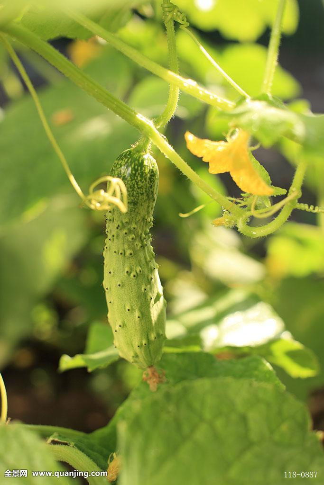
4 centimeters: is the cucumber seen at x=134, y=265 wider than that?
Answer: No
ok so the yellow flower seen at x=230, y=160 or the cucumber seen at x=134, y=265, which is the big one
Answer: The cucumber
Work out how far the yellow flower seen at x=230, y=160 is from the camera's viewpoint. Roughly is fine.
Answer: 38 centimeters
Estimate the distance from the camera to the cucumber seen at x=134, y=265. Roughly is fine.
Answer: 43 centimeters
